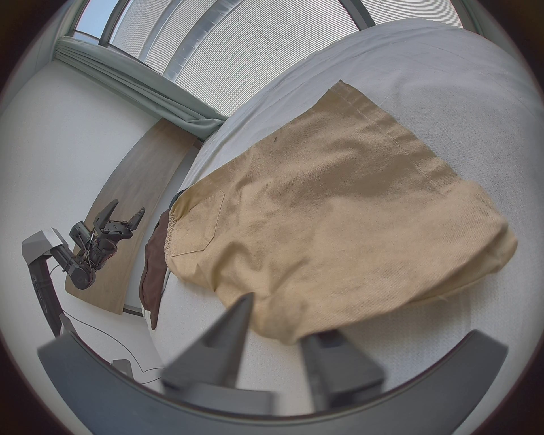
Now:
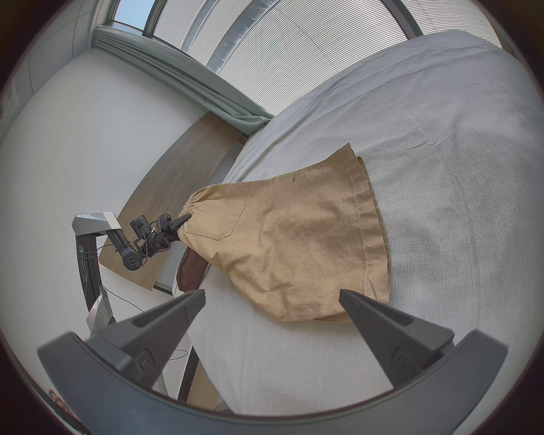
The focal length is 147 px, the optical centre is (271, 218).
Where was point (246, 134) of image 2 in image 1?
[201, 138]
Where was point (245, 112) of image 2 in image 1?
[198, 116]
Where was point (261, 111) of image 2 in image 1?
[215, 113]
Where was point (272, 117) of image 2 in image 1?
[226, 118]
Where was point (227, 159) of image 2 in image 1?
[183, 166]
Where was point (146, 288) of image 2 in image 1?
[116, 313]
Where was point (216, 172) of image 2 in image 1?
[172, 181]
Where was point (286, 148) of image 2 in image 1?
[233, 145]
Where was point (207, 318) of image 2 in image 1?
[169, 334]
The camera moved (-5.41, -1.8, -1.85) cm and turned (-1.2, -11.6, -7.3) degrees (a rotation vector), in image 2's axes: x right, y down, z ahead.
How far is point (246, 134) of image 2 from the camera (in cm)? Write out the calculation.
Match in image 1: (201, 138)
Lens distortion: too large to triangulate
Estimated depth ≈ 126.4 cm
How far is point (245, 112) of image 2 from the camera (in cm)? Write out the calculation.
Match in image 1: (198, 116)
Lens distortion: too large to triangulate
Estimated depth ≈ 106.9 cm
